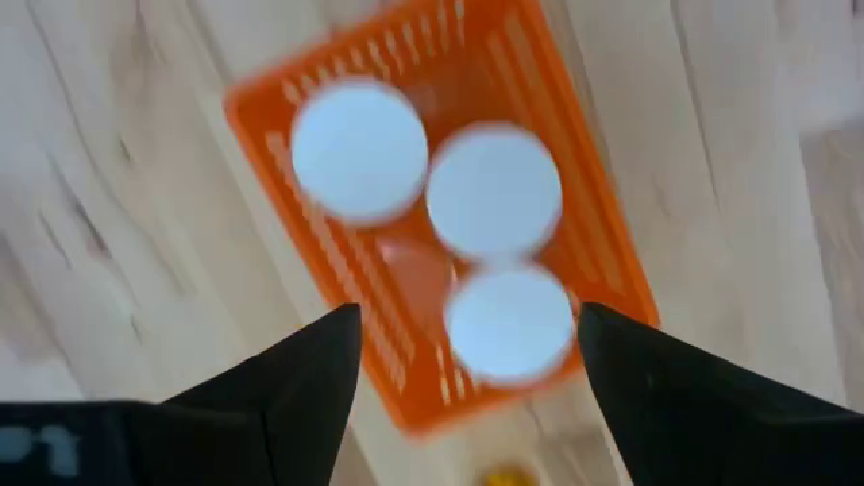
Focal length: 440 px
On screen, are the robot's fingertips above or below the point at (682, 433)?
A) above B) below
A
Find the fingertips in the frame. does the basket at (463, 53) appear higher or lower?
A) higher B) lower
A
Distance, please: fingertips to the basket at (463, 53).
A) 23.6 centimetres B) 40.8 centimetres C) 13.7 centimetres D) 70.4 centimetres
C
